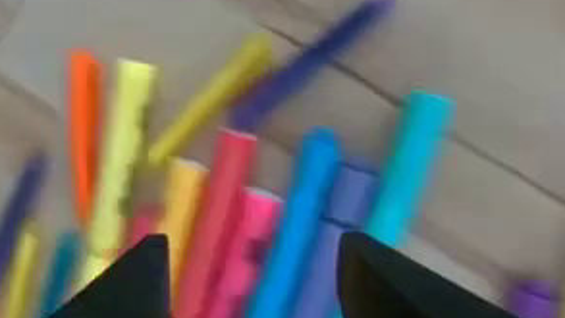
the point at column 16, row 166 camera distance	12.3 in.
the point at column 550, row 91 depth estimate	10.6 in.
distance from camera to the point at column 454, row 265	11.1 in.
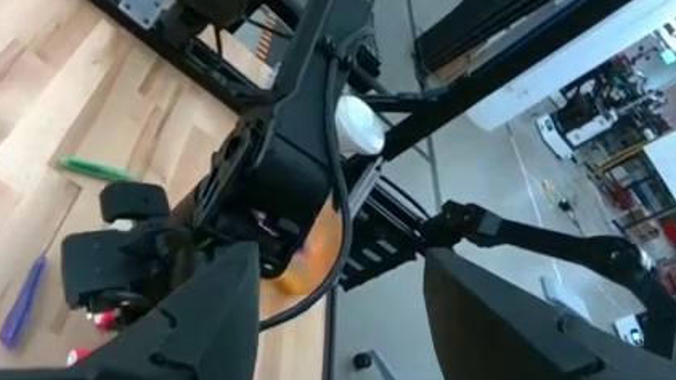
the point at column 498, row 172 camera distance	169.3 in.
the point at column 323, row 20 depth estimate	14.8 in.
distance from camera to the point at column 376, row 379	79.1 in.
